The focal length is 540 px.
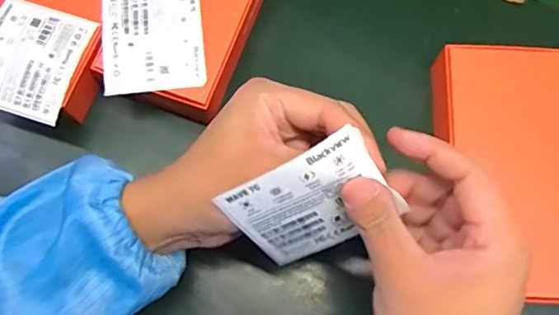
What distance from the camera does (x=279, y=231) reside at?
296 mm

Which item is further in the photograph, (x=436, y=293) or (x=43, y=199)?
(x=43, y=199)

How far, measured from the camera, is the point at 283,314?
1.264 feet

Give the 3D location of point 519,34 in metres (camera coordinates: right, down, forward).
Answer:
(0.195, -0.100, 0.439)

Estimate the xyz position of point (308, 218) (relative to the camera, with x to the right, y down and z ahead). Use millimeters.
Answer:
(16, 32, 290)

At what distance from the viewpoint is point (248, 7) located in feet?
1.35

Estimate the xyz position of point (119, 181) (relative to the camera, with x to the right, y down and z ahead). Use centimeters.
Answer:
(-9.4, 1.4, 31.7)

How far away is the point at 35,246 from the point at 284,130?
0.528ft

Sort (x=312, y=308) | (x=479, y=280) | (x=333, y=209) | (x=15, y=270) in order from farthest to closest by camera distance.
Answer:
1. (x=312, y=308)
2. (x=15, y=270)
3. (x=333, y=209)
4. (x=479, y=280)

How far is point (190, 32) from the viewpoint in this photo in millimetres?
396

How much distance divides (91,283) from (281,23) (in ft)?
0.82

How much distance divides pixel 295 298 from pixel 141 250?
0.13m

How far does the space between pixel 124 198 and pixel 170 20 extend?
0.514 feet

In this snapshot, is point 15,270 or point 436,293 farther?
point 15,270

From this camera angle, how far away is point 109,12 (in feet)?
1.31

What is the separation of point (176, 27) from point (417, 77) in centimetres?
19.1

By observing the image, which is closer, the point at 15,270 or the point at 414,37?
the point at 15,270

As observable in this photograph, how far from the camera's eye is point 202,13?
1.315 feet

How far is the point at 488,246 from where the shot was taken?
253mm

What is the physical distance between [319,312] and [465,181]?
0.17m

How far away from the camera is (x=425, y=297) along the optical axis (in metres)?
0.26

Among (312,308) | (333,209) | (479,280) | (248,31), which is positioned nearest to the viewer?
(479,280)

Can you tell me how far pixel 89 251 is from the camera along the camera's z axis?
30.5 centimetres
